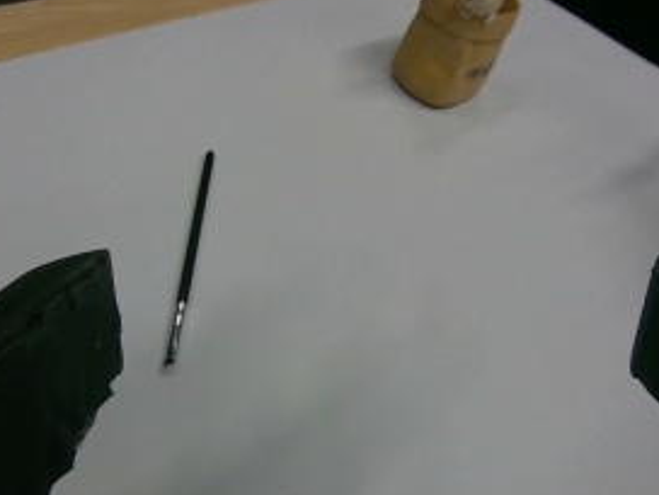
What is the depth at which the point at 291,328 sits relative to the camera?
0.881ft

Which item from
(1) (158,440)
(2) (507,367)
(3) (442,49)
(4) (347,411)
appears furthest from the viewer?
(3) (442,49)

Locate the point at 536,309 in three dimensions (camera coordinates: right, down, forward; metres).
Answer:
(0.124, 0.037, 0.314)

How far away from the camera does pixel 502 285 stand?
0.320 metres

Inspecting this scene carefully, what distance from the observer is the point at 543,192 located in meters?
0.385

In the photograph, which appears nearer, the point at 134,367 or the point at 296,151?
the point at 134,367

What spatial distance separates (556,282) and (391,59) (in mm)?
238

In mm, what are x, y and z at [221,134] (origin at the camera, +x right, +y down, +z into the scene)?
(-71, -74, 346)

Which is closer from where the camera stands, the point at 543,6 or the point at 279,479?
the point at 279,479

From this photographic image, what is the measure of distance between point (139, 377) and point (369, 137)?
231 millimetres

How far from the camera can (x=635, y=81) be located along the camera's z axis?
53.0 cm

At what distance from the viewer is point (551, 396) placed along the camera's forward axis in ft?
0.916

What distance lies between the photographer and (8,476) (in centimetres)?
6.0

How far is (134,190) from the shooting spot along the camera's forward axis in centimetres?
30.1

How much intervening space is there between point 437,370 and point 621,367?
116 mm

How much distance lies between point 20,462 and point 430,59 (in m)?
0.391

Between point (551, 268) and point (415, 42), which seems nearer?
point (551, 268)

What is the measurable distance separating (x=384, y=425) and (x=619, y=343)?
164mm

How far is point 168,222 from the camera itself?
0.292m

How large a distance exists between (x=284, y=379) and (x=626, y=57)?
53.1 centimetres

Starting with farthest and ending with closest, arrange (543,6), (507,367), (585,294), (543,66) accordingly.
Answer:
(543,6) → (543,66) → (585,294) → (507,367)

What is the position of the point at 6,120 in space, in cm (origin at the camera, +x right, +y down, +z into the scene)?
(-19.5, -7.7, 31.3)

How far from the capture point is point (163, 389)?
0.234m
